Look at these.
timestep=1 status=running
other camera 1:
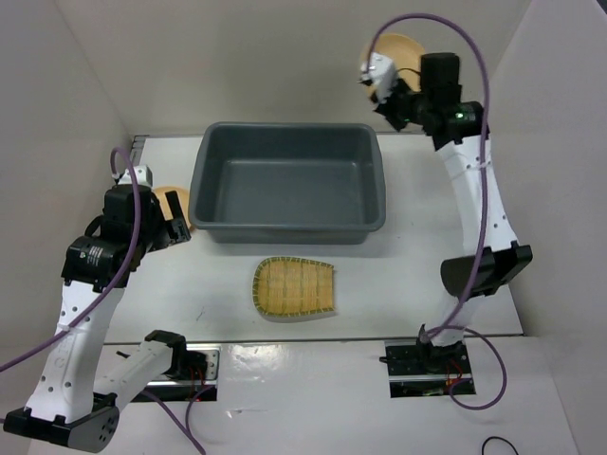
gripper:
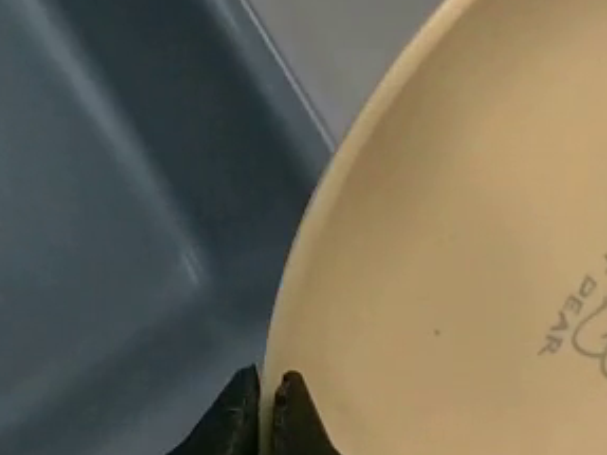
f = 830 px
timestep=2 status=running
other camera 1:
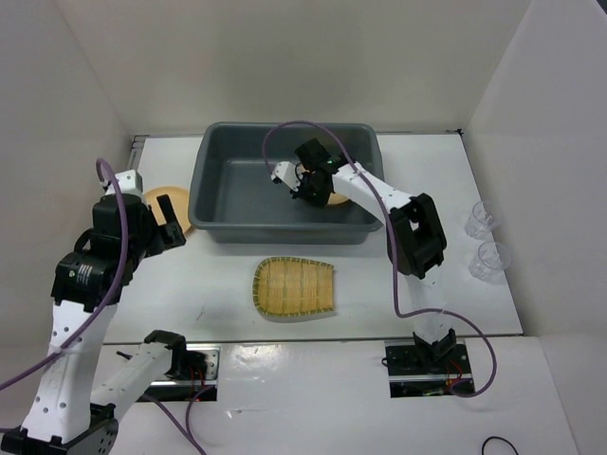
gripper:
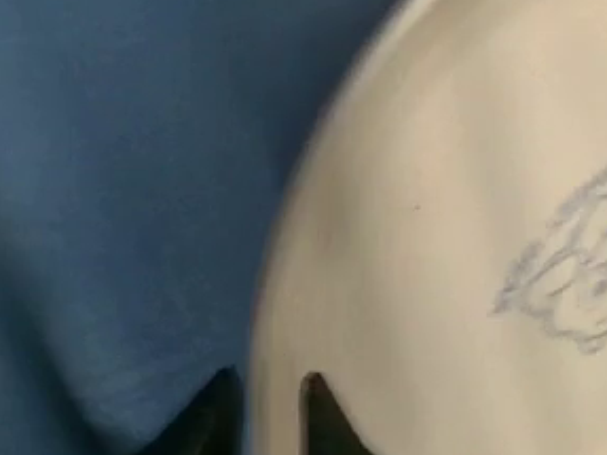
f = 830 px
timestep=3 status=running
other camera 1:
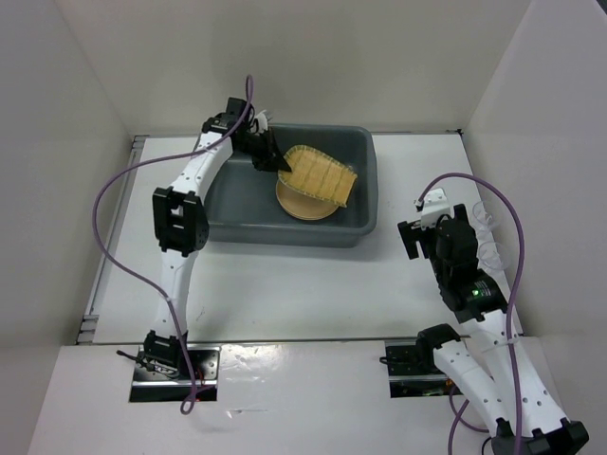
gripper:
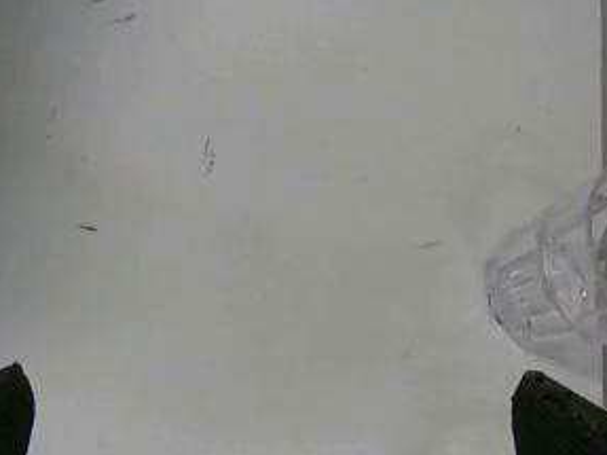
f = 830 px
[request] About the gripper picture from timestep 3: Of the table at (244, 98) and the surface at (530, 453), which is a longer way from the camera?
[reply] the table at (244, 98)
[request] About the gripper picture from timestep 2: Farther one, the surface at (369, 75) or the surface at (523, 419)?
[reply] the surface at (523, 419)
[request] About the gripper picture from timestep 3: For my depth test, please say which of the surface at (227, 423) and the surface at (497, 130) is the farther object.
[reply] the surface at (497, 130)
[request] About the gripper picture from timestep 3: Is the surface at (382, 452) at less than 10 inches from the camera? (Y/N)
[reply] N
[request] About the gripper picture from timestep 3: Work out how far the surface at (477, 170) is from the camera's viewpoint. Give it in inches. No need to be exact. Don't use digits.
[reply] seventeen inches
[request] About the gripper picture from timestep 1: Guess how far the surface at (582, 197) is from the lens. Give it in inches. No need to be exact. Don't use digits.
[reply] seven inches
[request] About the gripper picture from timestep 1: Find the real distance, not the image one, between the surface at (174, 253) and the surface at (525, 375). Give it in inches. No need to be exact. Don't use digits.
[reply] fifteen inches
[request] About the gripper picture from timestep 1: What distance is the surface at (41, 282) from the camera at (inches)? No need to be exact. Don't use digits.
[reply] nineteen inches
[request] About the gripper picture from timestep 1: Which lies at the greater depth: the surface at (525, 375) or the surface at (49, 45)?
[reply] the surface at (49, 45)
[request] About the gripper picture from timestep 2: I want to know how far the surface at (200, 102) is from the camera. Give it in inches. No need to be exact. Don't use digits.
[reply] seven inches
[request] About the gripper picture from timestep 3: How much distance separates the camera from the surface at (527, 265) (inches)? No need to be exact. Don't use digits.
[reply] sixteen inches
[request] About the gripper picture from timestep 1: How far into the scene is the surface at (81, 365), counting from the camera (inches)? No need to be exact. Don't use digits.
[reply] nineteen inches
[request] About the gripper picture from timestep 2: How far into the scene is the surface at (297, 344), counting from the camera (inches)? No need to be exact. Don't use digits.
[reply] seven inches
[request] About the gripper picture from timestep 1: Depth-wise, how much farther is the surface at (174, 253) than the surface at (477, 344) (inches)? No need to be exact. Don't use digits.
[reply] fourteen inches
